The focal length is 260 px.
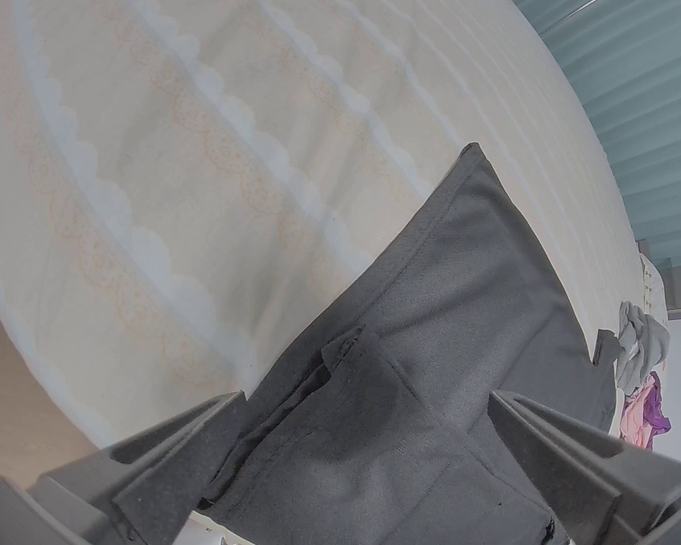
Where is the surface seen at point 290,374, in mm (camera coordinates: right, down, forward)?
(-24, 48, 120)

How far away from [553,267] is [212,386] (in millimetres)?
351

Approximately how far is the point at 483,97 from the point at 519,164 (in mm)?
90

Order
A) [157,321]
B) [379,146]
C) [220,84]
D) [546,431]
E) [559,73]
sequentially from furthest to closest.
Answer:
[559,73]
[379,146]
[220,84]
[157,321]
[546,431]

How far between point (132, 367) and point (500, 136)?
0.364 metres

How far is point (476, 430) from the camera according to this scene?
0.167 m

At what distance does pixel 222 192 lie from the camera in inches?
4.68

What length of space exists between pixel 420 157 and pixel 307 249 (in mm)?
114

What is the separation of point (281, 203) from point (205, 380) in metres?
0.090

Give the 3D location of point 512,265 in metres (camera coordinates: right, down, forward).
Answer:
(0.153, -0.006, 0.207)

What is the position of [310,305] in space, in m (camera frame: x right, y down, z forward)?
(-0.015, 0.016, 0.131)

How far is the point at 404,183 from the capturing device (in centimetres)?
16.9

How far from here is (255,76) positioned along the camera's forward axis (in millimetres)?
132

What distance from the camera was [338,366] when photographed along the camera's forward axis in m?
0.131

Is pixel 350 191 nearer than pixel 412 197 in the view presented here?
Yes

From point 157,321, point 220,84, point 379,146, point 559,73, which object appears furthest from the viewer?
point 559,73

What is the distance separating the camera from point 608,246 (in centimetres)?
43.0

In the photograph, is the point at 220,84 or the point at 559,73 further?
the point at 559,73

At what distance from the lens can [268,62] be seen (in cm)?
13.6

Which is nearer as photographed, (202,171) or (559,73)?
(202,171)

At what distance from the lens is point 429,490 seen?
140 mm

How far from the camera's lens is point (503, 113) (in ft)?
0.851

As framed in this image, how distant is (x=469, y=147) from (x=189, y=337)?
24.8cm
